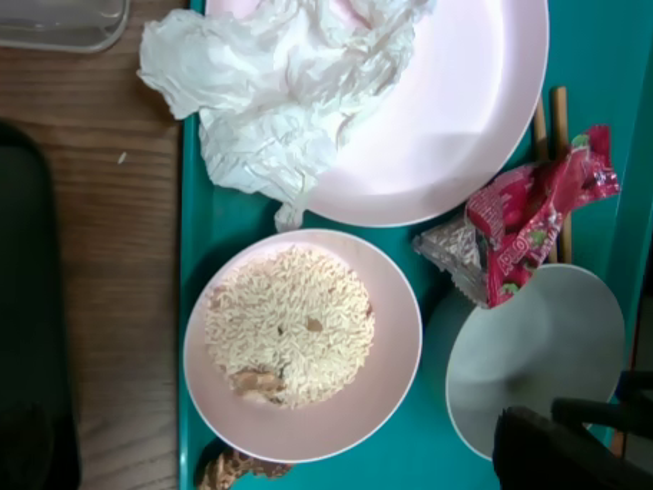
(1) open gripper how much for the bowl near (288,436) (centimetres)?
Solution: Maybe 12.0 centimetres.
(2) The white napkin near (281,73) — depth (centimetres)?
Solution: It's 22.9 centimetres away.
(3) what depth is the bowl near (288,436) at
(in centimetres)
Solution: Estimated at 24.7 centimetres.
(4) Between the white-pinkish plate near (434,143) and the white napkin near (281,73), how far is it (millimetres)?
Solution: Straight line: 98 millimetres.
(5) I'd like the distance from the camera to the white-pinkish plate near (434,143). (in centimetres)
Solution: I'd say 26.5 centimetres.
